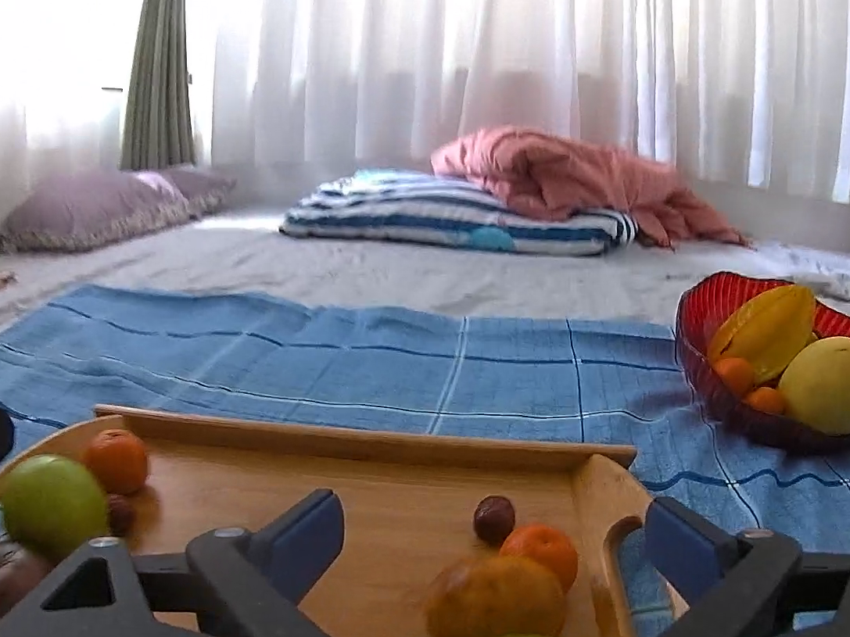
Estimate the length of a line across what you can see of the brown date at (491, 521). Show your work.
Actual size ≈ 2.7 cm
Edge pixels: (477, 540), (509, 499)
Apparent size = sqrt((509 - 477)^2 + (540 - 499)^2) = 52 px
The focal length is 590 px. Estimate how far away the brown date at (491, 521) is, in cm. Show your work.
Distance = focal length * actual size / apparent size = 590 * 2.7 / 52 = 30.6 cm
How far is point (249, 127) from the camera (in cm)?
159.4
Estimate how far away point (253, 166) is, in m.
1.630
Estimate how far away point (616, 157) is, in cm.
125.0
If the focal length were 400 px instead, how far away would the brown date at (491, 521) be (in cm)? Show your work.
Distance = focal length * actual size / apparent size = 400 * 2.7 / 52 = 20.8 cm
